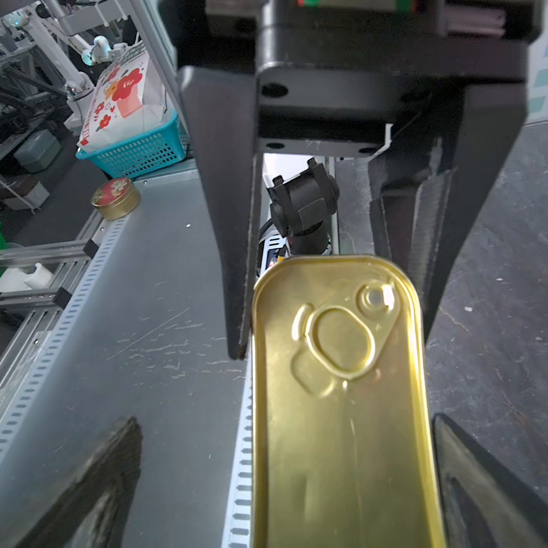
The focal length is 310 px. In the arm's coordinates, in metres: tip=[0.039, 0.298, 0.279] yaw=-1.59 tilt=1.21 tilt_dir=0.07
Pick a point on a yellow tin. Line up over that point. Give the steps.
Yellow tin: at (343, 450)
Going straight down, the gripper lands at: (279, 436)
Gap right in the picture ~ 0.019 m
Gap up in the picture ~ -0.005 m
Picture right, in the arm's axes = (cos(yaw), sin(yaw)) = (cos(-1.59), sin(-1.59)) = (-0.019, -1.000)
Picture up, in the arm's axes = (-sin(yaw), cos(yaw)) = (1.000, -0.019)
Move = gap right * picture right + gap up * picture up = 0.019 * (-0.019, -1.000) + (-0.005) * (1.000, -0.019) = (-0.005, -0.019) m
Goal = tip + move = (0.039, 0.298) + (-0.005, -0.019) = (0.034, 0.279) m
Length of the move = sqrt((-0.005)**2 + (-0.019)**2) = 0.01965 m
Lined up before the move (within 0.02 m)? 0.01965 < 0.02, so yes
